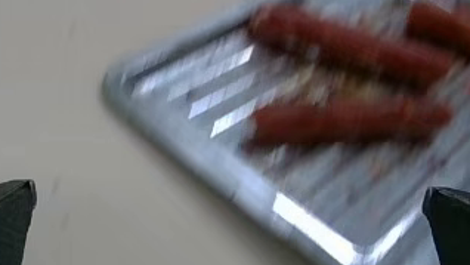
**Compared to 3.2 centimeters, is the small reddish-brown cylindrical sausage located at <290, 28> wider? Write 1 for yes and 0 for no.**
0

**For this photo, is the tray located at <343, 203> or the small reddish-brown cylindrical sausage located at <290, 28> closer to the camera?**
Should be the tray.

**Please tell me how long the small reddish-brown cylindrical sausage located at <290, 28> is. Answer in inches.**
I'd put the small reddish-brown cylindrical sausage located at <290, 28> at 4.1 inches.

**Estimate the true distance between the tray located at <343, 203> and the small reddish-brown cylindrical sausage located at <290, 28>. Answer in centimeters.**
Just about 10.5 centimeters.

